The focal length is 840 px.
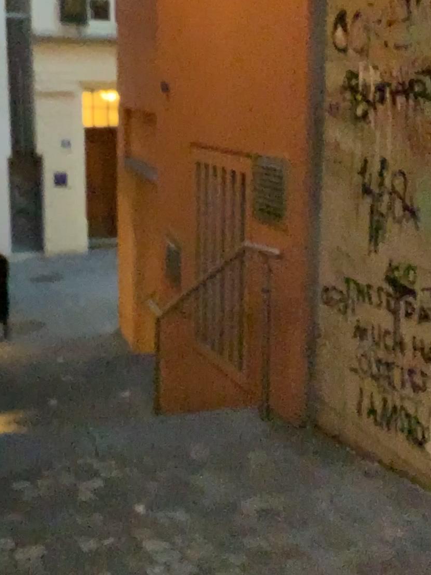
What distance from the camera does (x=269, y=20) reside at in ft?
13.4

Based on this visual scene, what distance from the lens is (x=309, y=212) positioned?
4.06 m

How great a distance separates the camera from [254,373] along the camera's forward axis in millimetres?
4646

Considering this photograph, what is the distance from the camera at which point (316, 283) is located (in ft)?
13.3

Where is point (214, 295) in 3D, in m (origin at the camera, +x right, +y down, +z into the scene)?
(0.00, 0.04, 4.83)

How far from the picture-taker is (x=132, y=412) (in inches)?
175

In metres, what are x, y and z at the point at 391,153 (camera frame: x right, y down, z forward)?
(0.72, -0.54, 3.39)

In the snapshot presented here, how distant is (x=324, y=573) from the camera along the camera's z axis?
2.73 m

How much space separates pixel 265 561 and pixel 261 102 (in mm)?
2333

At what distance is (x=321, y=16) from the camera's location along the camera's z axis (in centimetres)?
376

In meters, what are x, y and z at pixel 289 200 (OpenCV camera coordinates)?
(0.36, -0.43, 4.10)

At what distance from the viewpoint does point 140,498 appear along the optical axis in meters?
3.32

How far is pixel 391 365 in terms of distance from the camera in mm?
3561
